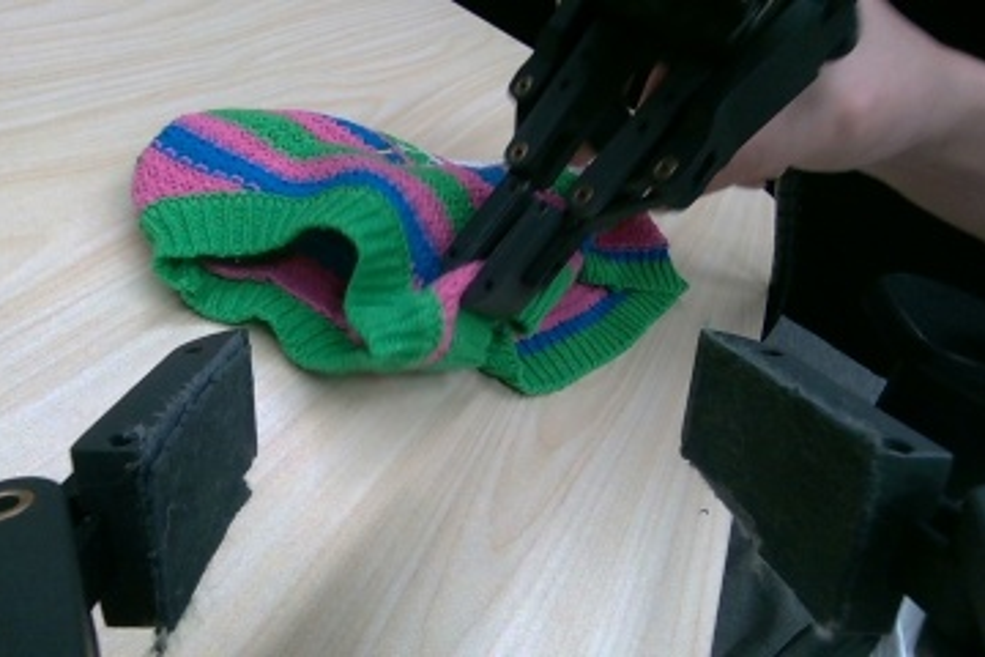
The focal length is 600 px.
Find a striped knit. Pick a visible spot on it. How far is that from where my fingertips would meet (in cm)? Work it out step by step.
Where the fingertips would meet: pixel (469, 368), depth ~ 11.4 cm
Striped knit: pixel (305, 212), depth ~ 18.6 cm
Forward = object depth - fingertip depth = 18.6 - 11.4 = 7.2 cm
Right of the fingertips ~ -4.5 cm
Down from the fingertips ~ -4.4 cm
Straight-line distance = sqrt(forward**2 + right**2 + down**2) = sqrt(7.2**2 + (-4.5)**2 + (-4.4)**2) = 9.6 cm
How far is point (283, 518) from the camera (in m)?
0.155
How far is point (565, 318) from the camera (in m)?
0.237
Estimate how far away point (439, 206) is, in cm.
20.0
